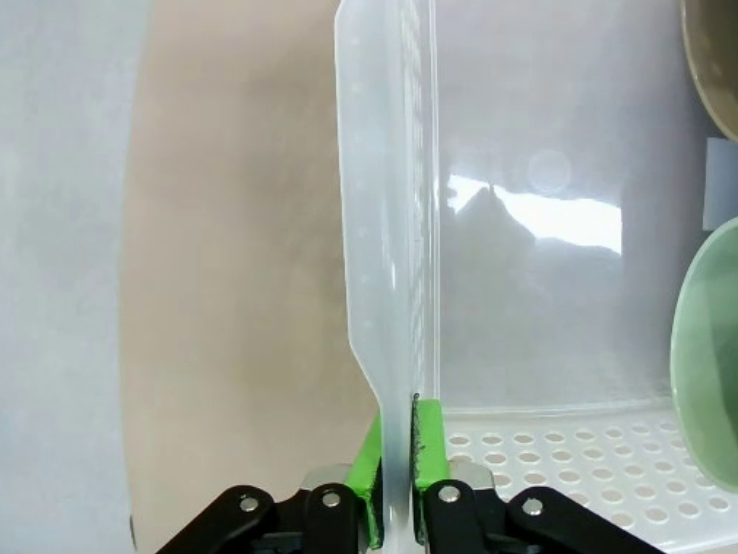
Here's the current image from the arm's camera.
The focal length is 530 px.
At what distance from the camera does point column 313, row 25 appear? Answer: around 8.0 inches
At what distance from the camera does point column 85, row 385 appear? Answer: around 30.7 inches
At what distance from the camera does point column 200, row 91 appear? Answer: around 8.3 inches
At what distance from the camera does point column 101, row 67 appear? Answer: around 26.8 inches
